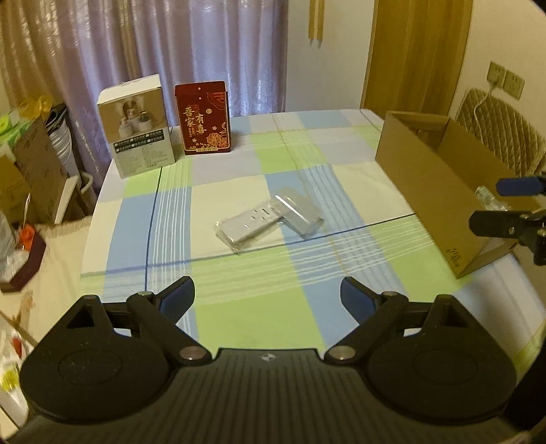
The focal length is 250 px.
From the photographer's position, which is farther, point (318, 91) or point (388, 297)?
point (318, 91)

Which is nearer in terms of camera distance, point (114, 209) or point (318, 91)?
point (114, 209)

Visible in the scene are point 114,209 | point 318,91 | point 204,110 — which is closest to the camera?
point 114,209

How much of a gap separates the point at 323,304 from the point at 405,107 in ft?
2.738

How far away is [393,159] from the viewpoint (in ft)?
1.548

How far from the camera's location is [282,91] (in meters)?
1.459

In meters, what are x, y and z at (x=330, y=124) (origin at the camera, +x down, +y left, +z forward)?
(-0.261, -0.170, 0.663)

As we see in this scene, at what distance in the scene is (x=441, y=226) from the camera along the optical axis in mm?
360

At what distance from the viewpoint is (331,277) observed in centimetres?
34.5

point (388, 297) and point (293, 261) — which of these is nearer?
point (388, 297)

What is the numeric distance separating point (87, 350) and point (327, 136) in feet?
2.117

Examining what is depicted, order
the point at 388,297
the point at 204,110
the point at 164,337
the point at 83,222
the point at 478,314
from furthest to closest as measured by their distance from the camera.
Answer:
the point at 83,222 > the point at 204,110 > the point at 478,314 > the point at 388,297 > the point at 164,337

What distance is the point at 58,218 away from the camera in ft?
2.759

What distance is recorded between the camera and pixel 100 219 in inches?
16.08

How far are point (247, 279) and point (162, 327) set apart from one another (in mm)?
278

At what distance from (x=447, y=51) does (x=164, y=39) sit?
4.402 ft

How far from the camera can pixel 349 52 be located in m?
0.722

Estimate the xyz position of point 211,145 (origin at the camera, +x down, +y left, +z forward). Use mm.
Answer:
(-160, 127, 535)

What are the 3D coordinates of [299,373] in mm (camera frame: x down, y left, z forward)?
(37, -7, 53)

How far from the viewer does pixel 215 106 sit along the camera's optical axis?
0.469 m

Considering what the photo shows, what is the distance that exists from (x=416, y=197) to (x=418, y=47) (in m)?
0.626

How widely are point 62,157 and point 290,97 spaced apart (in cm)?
134.4

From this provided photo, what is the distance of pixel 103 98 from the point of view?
14.70 inches
